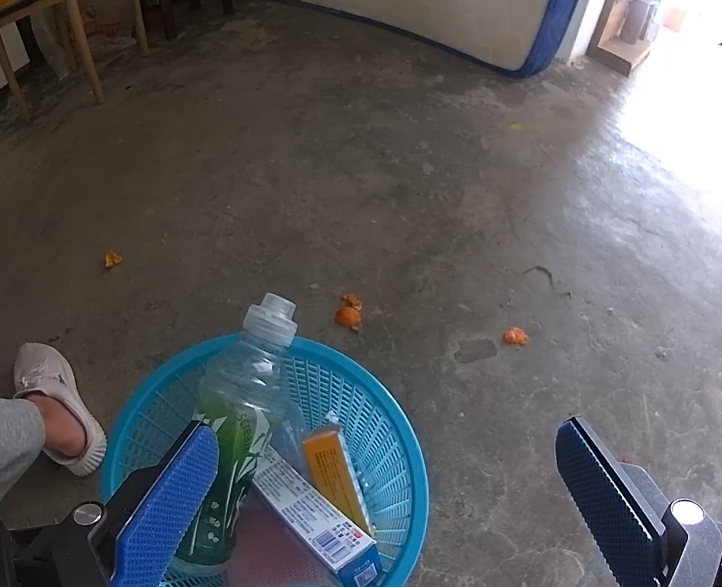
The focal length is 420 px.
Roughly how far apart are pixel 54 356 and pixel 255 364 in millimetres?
465

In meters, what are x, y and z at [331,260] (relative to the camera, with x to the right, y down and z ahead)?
(-0.047, -0.052, 0.662)

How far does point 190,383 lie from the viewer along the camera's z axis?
33.4 cm

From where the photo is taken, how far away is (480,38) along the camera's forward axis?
103.5 centimetres

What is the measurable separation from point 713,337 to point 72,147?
154.7cm

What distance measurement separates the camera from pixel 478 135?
876 mm

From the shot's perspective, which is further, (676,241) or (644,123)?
(644,123)

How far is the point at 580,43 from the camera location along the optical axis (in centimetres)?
115.4

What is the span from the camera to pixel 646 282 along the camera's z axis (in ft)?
2.17

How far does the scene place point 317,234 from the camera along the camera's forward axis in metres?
0.69

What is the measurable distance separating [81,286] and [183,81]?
711 millimetres

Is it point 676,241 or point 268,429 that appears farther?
point 676,241

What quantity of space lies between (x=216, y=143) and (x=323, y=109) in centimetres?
25.8

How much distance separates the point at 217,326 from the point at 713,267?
1.02 meters

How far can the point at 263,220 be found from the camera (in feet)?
2.33

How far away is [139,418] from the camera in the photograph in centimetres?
30.3

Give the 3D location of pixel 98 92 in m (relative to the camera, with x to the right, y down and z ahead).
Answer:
(-0.787, -0.599, 0.960)

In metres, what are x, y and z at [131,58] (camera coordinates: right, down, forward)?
(-0.833, -0.844, 1.160)

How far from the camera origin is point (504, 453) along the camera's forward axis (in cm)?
49.5

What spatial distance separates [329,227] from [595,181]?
0.61 meters

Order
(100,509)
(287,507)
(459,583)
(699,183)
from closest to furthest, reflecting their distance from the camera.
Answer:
(100,509) < (287,507) < (459,583) < (699,183)

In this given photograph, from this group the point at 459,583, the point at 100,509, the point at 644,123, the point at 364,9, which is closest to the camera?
the point at 100,509

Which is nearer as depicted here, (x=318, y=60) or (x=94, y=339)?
(x=94, y=339)
